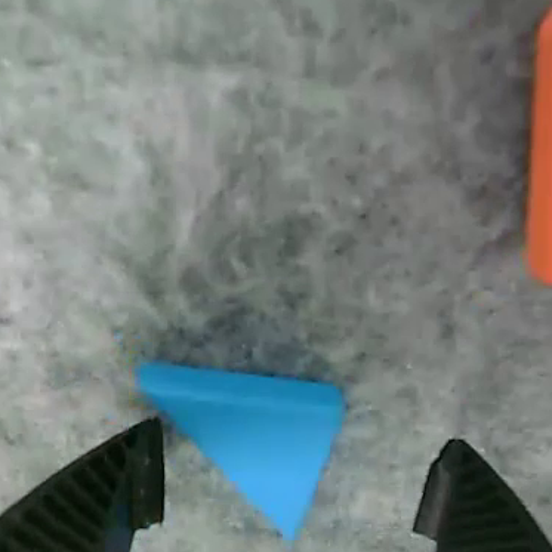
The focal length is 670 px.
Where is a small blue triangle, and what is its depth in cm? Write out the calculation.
Location: (256, 431)
Edge pixels: (209, 458), (289, 377)
Span in the image = √((289 - 209)² + (458 - 377)²) = 114 px
True span ≈ 2.1 cm
Depth = focal length × true span / span in the image = 670 × 2.1 / 114 = 12.3 cm
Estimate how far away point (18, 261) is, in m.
0.105
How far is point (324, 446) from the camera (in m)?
0.117
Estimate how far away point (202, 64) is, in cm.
9.0
